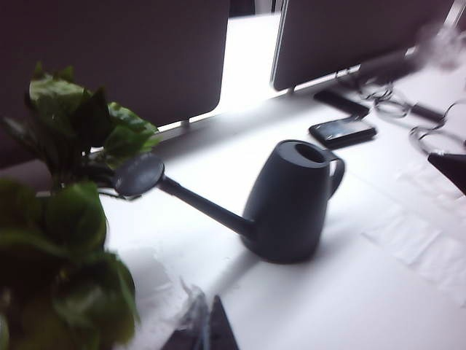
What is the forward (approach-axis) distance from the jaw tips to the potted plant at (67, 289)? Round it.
11 cm
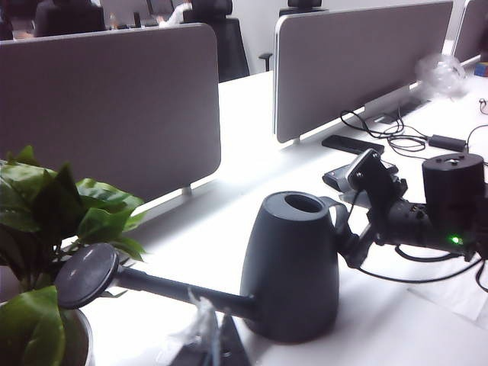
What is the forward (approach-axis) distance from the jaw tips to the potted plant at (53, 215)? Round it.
19 cm
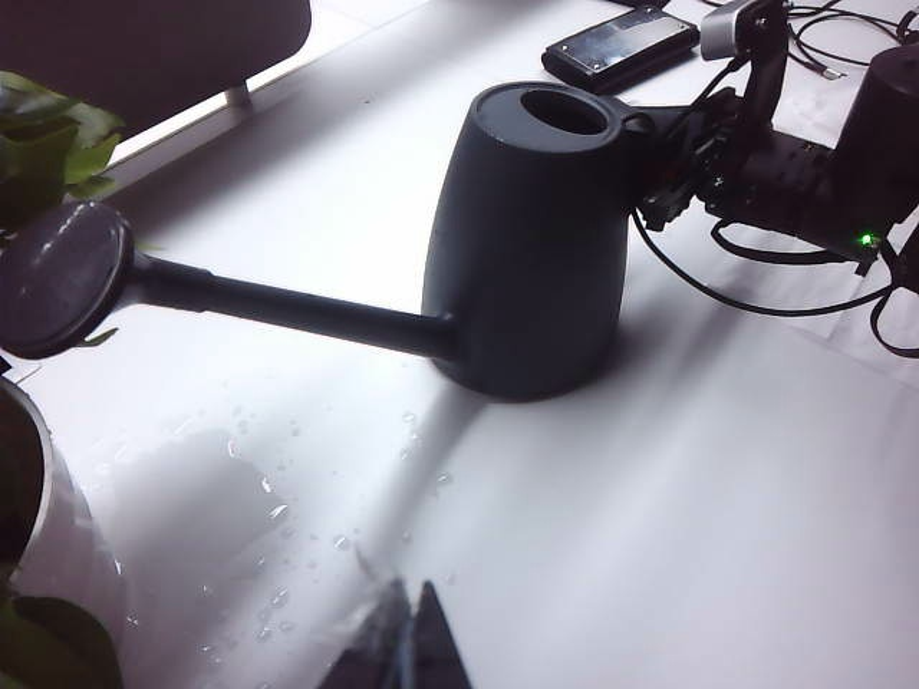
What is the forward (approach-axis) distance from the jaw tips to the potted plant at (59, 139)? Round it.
17 cm
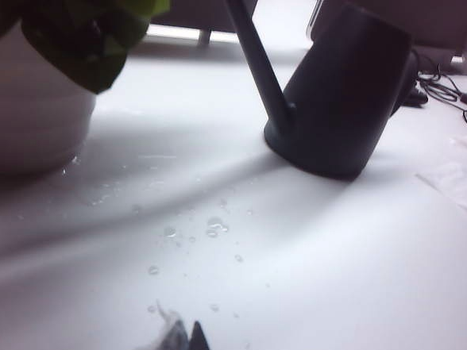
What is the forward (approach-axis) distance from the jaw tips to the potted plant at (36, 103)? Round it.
19 cm
